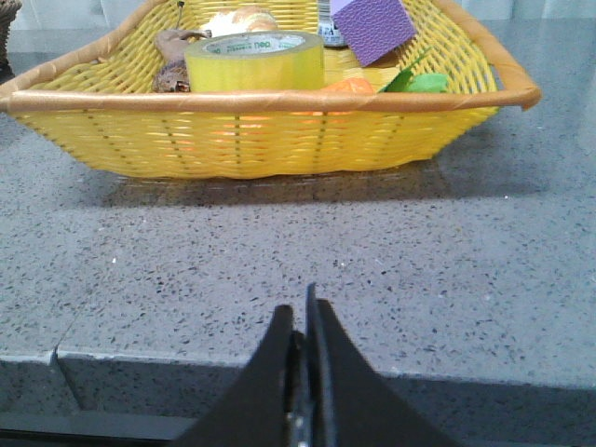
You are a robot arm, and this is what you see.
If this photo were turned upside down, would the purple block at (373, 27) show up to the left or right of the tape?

left

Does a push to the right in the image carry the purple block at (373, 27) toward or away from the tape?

away from

